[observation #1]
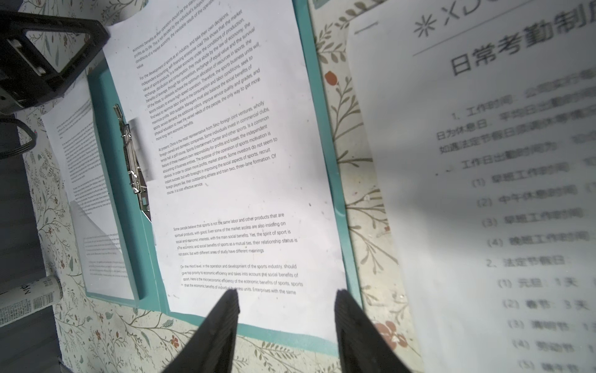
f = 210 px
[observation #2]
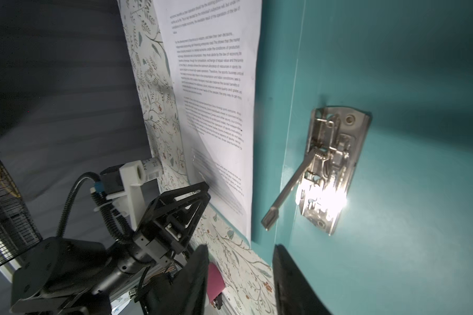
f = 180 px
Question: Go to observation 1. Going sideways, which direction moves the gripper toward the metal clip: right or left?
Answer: left

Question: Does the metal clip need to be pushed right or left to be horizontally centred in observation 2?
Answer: left

